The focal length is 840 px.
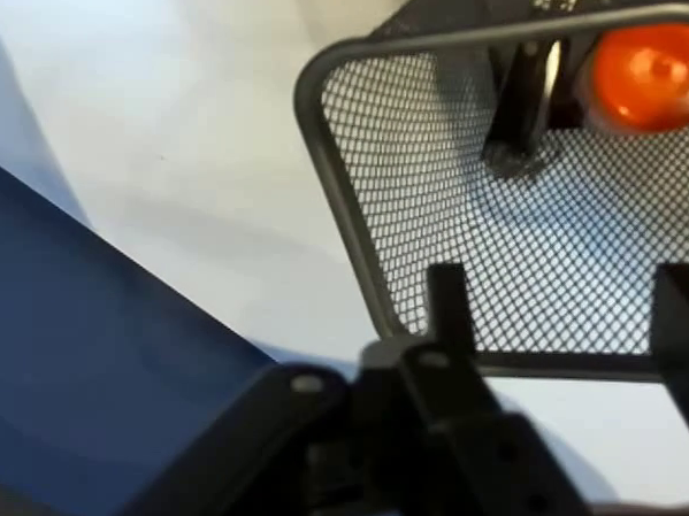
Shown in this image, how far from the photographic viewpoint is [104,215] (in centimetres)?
39.7

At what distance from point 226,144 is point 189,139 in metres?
0.017

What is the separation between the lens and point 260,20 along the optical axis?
1.013ft

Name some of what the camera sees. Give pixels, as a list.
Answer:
- keychain (521, 100)
- gray wire-mesh pen holder (584, 229)

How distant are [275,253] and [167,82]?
0.295ft

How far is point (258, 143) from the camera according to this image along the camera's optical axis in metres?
0.344

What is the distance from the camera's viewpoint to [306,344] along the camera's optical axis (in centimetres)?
41.5

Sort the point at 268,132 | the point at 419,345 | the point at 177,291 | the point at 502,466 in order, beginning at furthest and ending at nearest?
the point at 177,291 → the point at 268,132 → the point at 419,345 → the point at 502,466

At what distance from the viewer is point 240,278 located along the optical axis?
15.74 inches

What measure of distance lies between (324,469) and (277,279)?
0.277 metres

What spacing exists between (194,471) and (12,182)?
31.4 centimetres

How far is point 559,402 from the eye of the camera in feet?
1.310

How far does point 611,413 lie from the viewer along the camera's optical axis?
1.285 feet

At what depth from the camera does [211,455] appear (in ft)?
0.347

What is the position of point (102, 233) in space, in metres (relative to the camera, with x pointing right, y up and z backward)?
(-0.112, 0.012, -0.404)

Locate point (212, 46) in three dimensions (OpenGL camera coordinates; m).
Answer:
(-0.050, 0.081, -0.323)

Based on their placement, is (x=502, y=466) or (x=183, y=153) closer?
(x=502, y=466)

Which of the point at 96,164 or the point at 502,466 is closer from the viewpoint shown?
the point at 502,466
